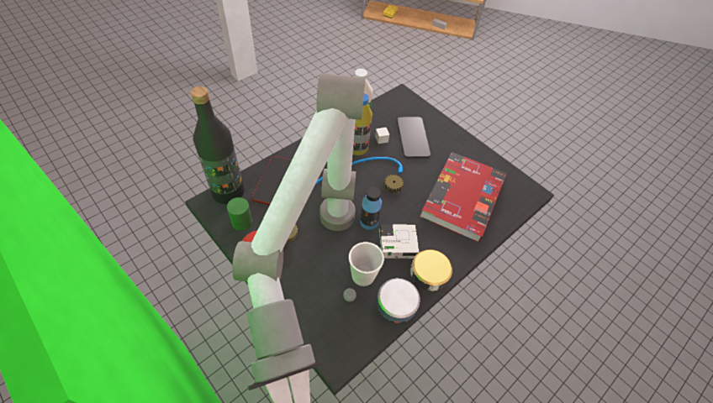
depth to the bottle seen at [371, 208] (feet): 3
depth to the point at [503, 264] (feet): 6
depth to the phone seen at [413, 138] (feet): 4
